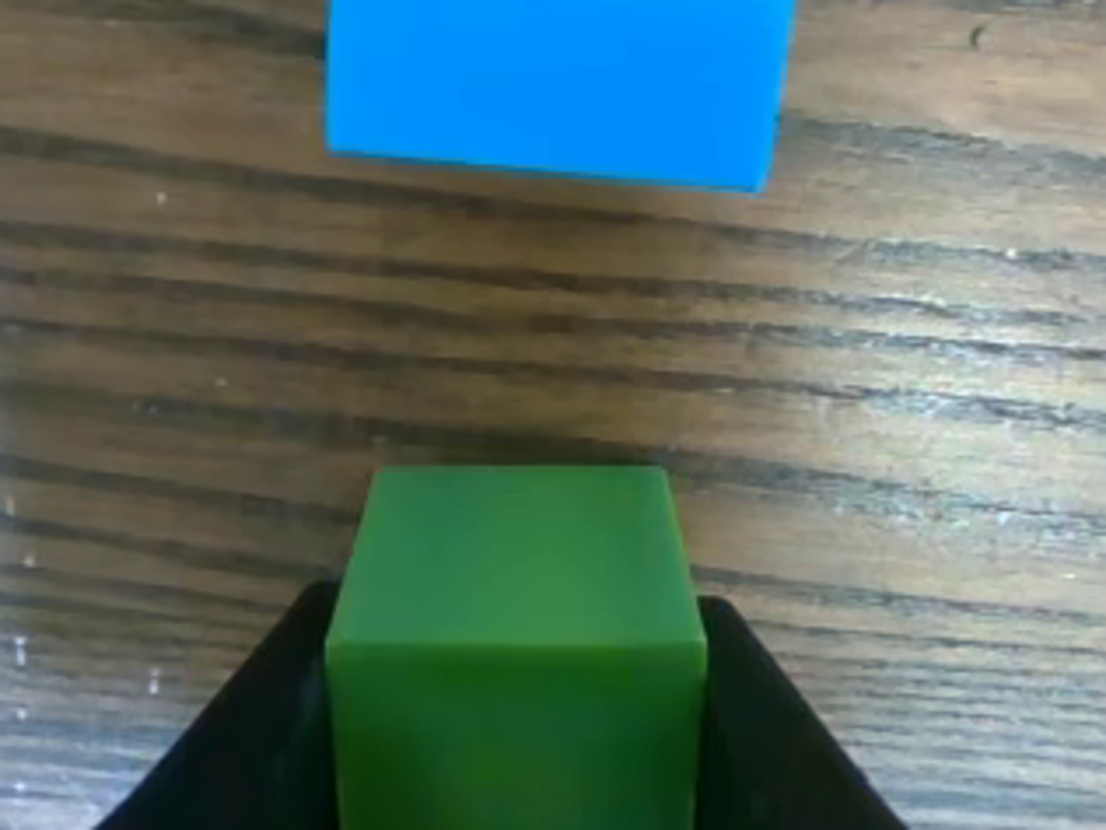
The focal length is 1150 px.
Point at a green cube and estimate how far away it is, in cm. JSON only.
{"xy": [516, 646], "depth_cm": 7.9}
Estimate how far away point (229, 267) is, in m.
0.098
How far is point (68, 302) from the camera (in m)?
0.100
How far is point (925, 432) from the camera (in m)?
0.102
